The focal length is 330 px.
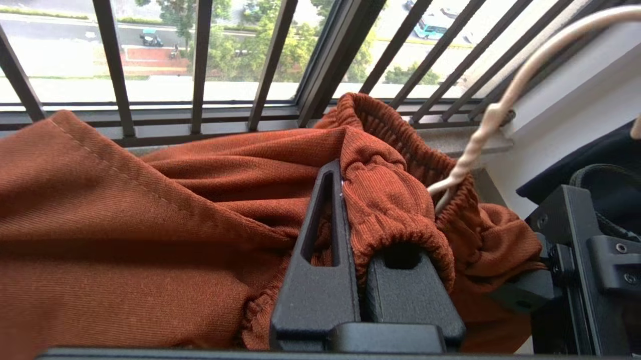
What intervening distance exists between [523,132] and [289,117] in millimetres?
941

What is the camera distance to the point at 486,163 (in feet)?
4.612

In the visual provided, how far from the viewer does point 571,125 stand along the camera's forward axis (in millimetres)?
1093

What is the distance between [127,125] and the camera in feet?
2.322

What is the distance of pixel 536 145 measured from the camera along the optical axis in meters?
1.206

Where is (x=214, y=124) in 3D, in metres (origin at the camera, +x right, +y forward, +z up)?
(-0.259, 0.783, 0.147)

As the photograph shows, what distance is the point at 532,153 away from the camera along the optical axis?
4.009 ft

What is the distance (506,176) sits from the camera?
1336 mm

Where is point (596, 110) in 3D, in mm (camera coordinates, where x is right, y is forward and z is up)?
(876, 1025, 239)

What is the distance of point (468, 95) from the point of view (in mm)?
1101

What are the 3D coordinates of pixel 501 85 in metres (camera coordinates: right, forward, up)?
(0.617, 1.108, 0.344)

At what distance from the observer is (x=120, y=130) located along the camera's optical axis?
0.706m

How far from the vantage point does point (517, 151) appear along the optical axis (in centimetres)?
127.4
